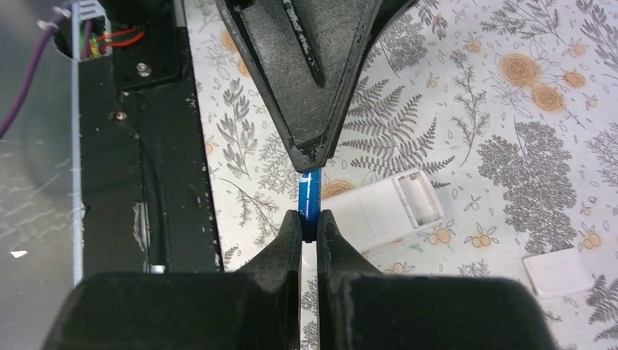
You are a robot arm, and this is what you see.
> Grasp planning: width of the small white panel at <557, 272> (cm)? Number only.
4.8
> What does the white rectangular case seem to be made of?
Plastic
> depth of the item at <309, 195>
Report lengths in cm. Number only.
13.8
> Checking: how far is the item at <309, 195> from the small white panel at <557, 272> (cm)? Number only.
25.4
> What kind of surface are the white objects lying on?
They are lying on a pale surface printed with ferns, leaves and flowers.
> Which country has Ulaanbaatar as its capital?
Mongolia
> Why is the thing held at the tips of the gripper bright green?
It's blue, not green.
